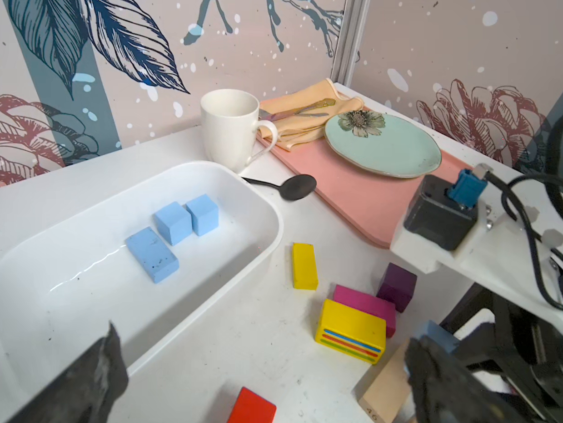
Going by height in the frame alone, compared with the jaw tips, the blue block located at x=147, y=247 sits higher.
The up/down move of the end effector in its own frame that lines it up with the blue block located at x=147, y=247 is 13.0 centimeters down.
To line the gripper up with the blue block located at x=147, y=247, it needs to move 12.6 centimeters to the left.
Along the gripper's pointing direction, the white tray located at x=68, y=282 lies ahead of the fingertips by 17.0 centimeters.
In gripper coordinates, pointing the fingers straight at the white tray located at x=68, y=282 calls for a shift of 19.7 centimeters to the left and 14.4 centimeters down.
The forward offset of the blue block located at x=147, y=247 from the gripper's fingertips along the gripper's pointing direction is 20.6 centimeters.
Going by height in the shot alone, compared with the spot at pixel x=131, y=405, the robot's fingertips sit higher.
